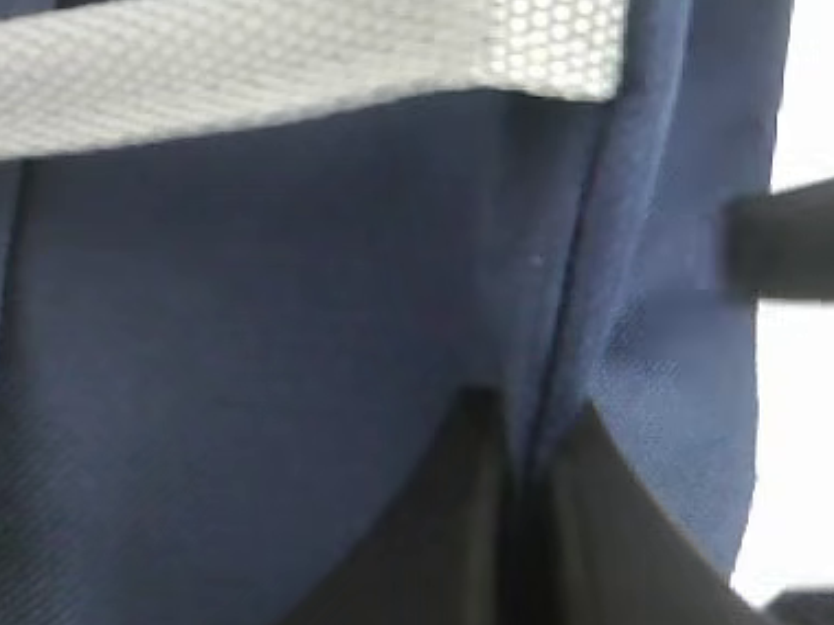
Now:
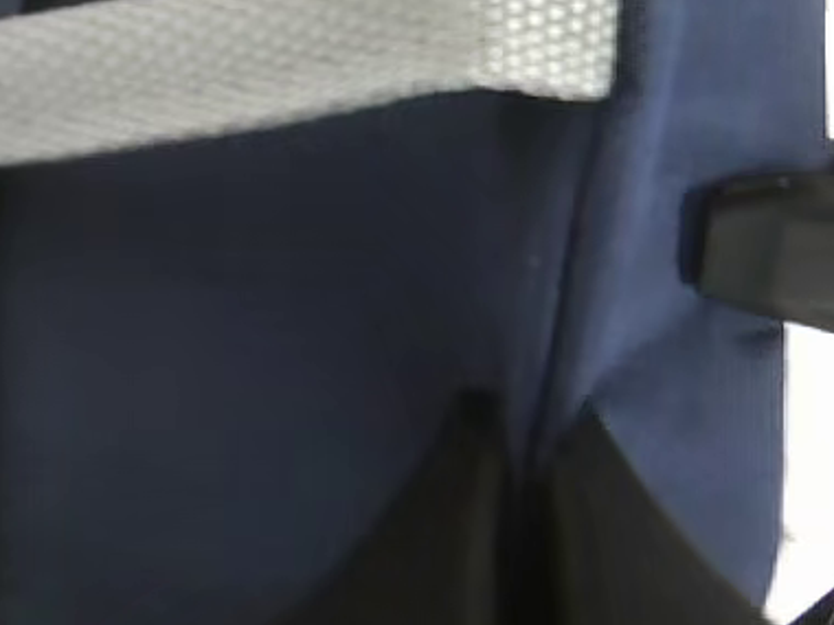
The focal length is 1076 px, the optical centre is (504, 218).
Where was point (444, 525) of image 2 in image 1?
on the gripper
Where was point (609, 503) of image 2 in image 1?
on the gripper
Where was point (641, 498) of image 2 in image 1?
on the gripper
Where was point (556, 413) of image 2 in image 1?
on the gripper
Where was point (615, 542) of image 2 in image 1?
on the gripper
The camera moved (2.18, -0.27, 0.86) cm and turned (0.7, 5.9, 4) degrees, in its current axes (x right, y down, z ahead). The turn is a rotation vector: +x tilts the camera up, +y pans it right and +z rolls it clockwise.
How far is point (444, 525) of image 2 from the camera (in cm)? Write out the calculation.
In image 1: it moves with the camera, so can't triangulate
Estimated depth ~ 8.7 cm
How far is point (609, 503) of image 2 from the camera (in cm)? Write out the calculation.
In image 1: it moves with the camera, so can't triangulate
Estimated depth ~ 9.2 cm
